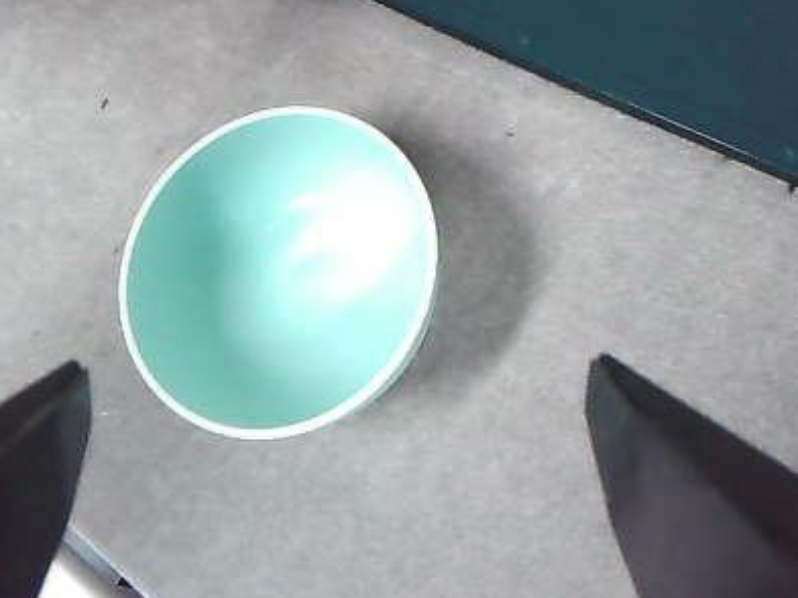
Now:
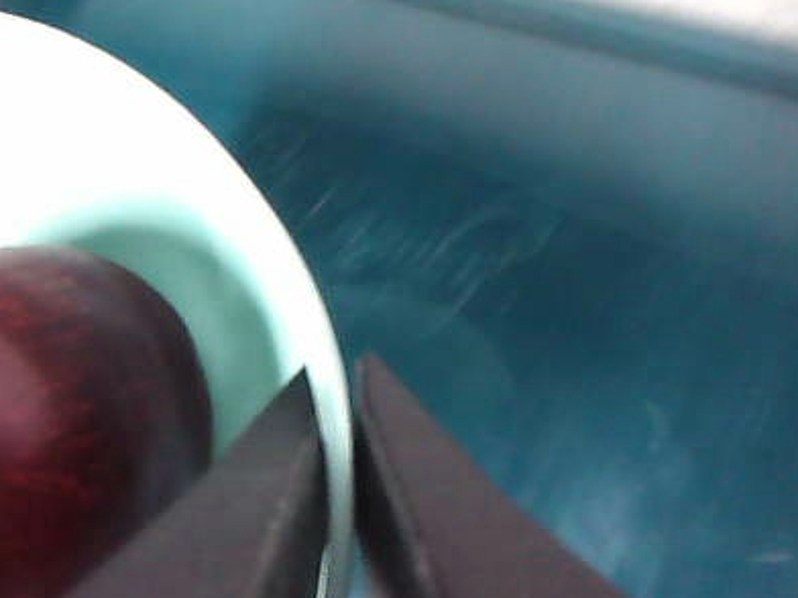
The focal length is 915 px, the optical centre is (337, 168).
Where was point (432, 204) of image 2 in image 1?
out of view
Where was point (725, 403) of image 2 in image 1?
out of view
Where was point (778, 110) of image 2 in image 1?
out of view
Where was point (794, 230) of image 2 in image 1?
out of view
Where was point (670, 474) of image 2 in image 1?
out of view
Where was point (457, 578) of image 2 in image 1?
on the gripper
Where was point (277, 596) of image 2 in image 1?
on the gripper
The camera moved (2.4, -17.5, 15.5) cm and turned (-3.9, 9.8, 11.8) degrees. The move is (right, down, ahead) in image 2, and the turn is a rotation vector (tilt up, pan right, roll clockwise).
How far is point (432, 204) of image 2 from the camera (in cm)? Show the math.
In image 1: out of view, so can't triangulate
Depth ≈ 23.6 cm
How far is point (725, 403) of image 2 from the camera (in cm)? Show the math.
In image 1: out of view, so can't triangulate
Depth ≈ 20.9 cm
